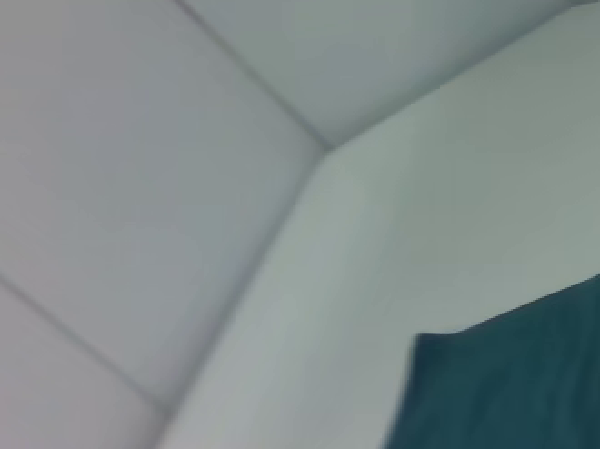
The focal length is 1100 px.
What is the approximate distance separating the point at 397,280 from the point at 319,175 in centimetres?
33.5

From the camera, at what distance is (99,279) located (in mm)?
1036

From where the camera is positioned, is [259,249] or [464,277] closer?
[464,277]

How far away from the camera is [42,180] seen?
3.346 feet

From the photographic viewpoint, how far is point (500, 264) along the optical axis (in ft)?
2.48

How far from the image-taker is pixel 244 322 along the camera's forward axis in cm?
107.4

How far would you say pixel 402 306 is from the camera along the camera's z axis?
2.718 feet

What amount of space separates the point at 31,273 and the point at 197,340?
0.575ft

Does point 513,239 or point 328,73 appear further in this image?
point 328,73

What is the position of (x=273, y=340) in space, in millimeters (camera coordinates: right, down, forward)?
(-23, 103, 987)

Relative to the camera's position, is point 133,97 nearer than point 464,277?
No

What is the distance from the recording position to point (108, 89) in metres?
1.07

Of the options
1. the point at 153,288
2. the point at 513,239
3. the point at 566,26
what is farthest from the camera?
the point at 153,288

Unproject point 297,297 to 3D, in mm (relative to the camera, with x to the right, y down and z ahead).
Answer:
(-2, 66, 1009)

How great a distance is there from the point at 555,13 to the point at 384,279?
11.63 inches

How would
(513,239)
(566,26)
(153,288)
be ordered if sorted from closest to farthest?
1. (513,239)
2. (566,26)
3. (153,288)

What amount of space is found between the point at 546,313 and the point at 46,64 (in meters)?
0.57

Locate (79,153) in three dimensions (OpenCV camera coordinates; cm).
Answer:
(-20.2, -6.6, 104.5)

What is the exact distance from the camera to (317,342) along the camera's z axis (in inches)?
35.77

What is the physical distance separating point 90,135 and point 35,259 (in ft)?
0.42

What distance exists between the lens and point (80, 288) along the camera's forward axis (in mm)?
1025

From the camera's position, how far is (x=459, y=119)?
0.99 metres

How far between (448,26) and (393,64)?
8.3 cm
